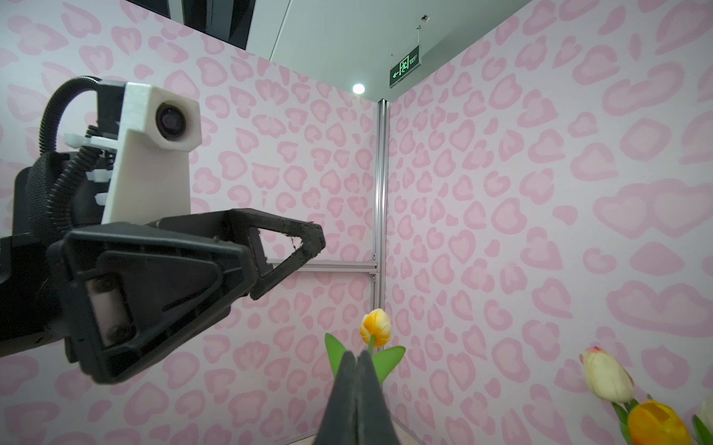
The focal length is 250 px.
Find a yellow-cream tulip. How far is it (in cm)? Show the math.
Pixel: (607, 379)
Opposite edges: (590, 390), (620, 364)
Apparent size = √((620 - 590)² + (390 - 364)²) = 40 px
Real size ≈ 3.9 cm
Distance = focal length × real size / apparent size = 250 × 3.9 / 40 = 24.4 cm
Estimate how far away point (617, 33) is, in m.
0.408
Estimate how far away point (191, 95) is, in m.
0.616
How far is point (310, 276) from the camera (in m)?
0.732
